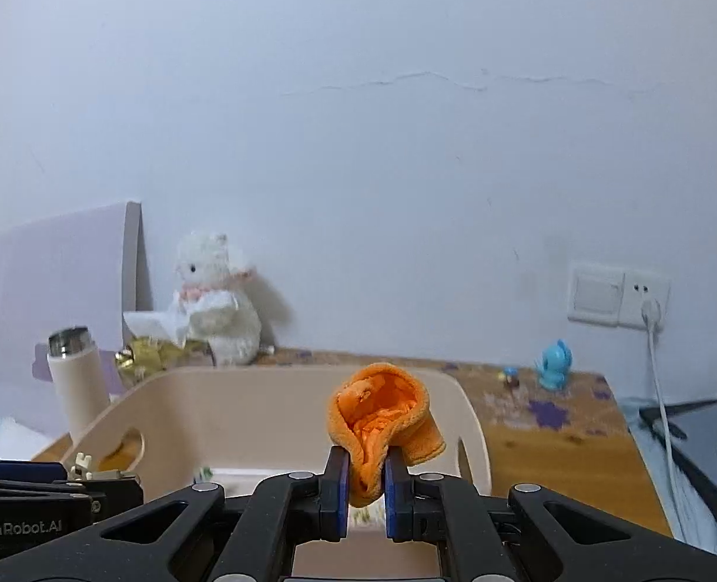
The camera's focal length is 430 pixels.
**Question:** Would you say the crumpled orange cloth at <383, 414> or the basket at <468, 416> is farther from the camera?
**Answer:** The basket

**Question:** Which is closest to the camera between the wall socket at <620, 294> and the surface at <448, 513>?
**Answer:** The surface at <448, 513>

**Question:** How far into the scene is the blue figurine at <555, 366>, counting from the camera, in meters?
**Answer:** 0.575 meters

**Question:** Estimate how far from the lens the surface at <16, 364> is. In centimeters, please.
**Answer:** 89.2 centimeters

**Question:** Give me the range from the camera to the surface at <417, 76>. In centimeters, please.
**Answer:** 61.3 centimeters

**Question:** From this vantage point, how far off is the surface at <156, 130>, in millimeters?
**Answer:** 749 millimeters

